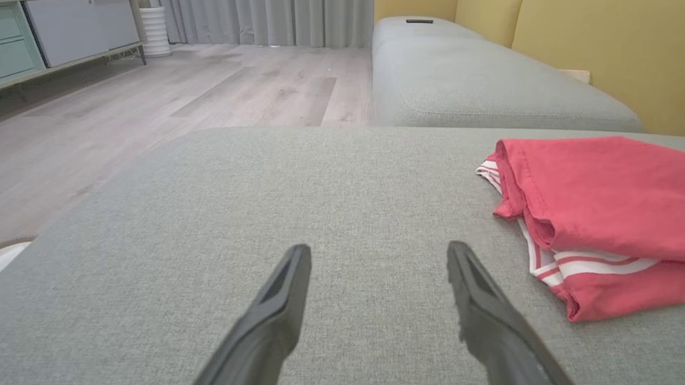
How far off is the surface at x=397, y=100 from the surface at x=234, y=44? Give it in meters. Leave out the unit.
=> 3.444
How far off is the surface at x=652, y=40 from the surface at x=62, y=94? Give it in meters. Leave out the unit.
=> 2.712
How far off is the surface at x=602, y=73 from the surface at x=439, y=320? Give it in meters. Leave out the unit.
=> 1.054
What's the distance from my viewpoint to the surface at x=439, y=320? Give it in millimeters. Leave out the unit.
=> 206
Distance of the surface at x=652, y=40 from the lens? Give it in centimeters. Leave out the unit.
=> 73.9
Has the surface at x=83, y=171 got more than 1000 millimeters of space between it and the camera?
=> yes
